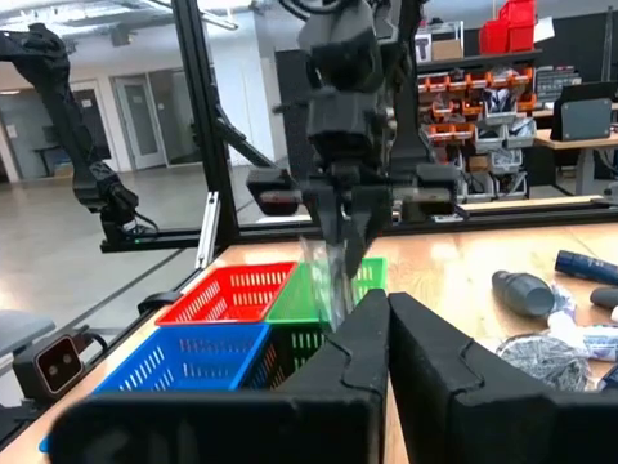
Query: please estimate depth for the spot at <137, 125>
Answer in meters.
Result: 4.598 m
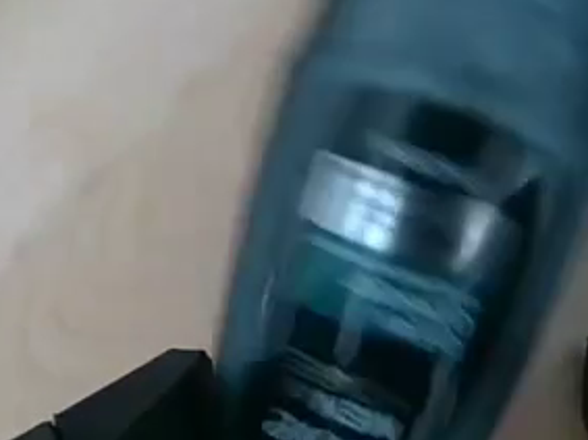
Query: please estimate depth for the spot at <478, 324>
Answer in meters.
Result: 0.080 m
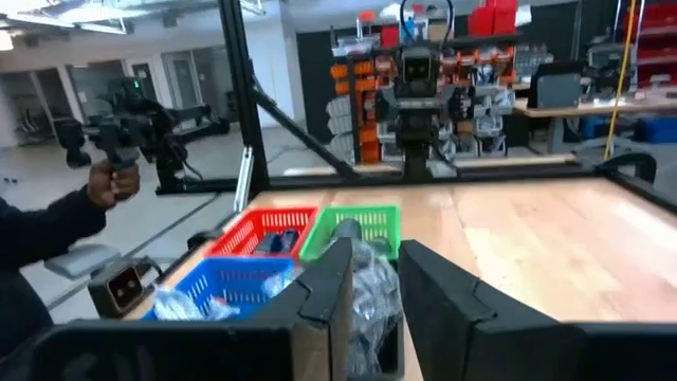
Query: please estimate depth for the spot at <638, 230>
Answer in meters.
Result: 0.478 m
